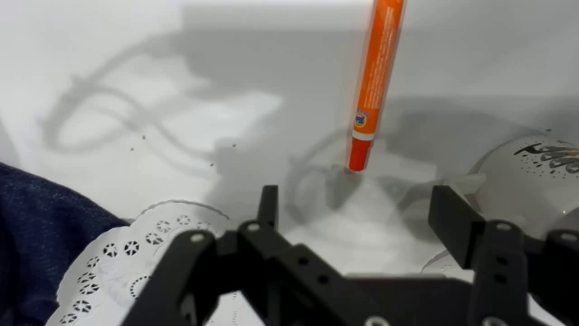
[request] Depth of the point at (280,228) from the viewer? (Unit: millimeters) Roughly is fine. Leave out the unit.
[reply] 299
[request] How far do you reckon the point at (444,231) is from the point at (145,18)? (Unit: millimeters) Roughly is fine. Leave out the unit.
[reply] 216
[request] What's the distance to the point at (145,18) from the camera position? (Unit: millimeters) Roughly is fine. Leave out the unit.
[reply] 215
